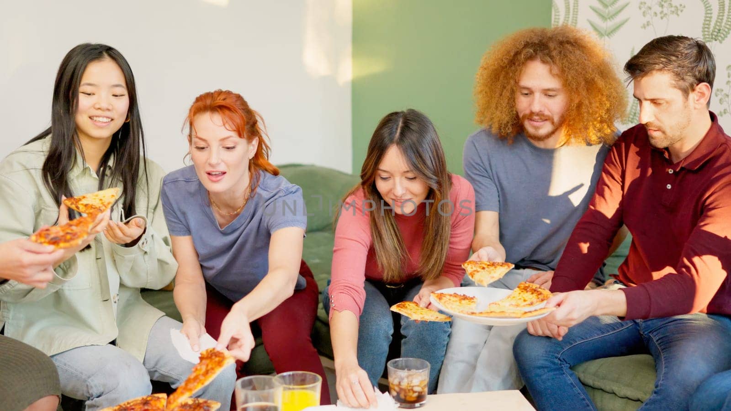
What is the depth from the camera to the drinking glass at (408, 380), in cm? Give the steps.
Opposite edges: (408, 357), (408, 408)
True size across the line of sight ≈ 11.4 cm
Size in pixels = 408 − 357 = 51 px
Focal length ≈ 670 px
Distance from the camera = focal length × true size / size in pixels = 670 × 11.4 / 51 = 149.8 cm
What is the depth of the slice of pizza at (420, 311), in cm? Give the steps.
Opposite edges: (390, 308), (451, 320)
True size across the line of sight ≈ 17.3 cm
Size in pixels = √((451 − 390)² + (320 − 308)²) = 62 px
Distance from the camera = focal length × true size / size in pixels = 670 × 17.3 / 62 = 187.0 cm
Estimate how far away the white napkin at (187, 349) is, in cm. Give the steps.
Opposite edges: (171, 342), (217, 342)
True size across the line of sight ≈ 12.2 cm
Size in pixels = 217 − 171 = 46 px
Distance from the camera = focal length × true size / size in pixels = 670 × 12.2 / 46 = 177.7 cm
